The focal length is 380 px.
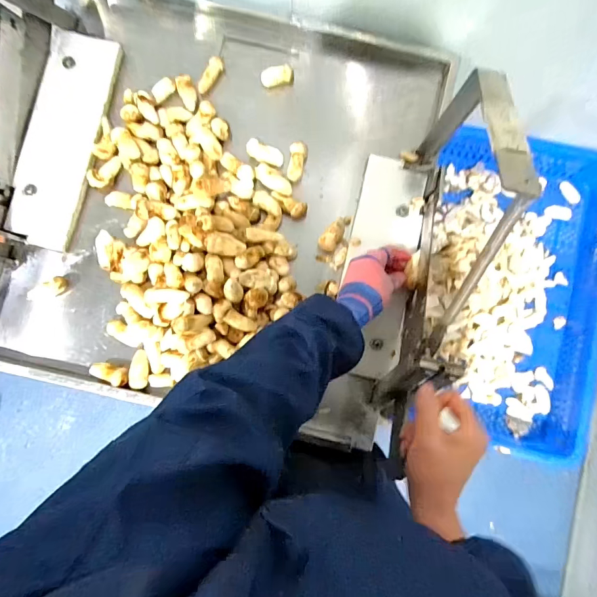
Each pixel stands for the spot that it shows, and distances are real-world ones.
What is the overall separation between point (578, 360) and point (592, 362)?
0.027 metres

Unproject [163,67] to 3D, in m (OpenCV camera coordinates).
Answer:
(-0.208, -0.354, 0.579)

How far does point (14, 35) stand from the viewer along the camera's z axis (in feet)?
1.632

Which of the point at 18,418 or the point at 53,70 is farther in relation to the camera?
the point at 18,418

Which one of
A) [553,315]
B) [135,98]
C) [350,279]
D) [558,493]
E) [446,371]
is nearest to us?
[446,371]

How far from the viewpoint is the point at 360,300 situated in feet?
1.467

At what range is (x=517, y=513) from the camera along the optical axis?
1308mm

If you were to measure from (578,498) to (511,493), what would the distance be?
20.1 cm

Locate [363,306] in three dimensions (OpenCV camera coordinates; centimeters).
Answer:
(7.6, 1.0, 44.2)

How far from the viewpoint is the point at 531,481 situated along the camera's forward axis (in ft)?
4.314

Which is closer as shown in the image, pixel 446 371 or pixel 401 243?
pixel 446 371

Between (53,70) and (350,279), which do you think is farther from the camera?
(53,70)

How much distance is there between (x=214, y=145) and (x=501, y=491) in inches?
58.10

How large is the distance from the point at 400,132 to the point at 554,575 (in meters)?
1.519

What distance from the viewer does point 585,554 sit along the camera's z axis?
120.9cm

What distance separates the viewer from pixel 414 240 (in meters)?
0.553

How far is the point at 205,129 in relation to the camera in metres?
0.548

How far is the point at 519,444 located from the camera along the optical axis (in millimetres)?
748

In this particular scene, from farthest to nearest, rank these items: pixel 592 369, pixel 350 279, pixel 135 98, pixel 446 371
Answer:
pixel 592 369
pixel 135 98
pixel 350 279
pixel 446 371

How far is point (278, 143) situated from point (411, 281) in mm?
285

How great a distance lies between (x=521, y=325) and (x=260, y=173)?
609mm

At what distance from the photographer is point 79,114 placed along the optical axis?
1.823ft

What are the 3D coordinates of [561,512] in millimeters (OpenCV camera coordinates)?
(882, 719, 1266)
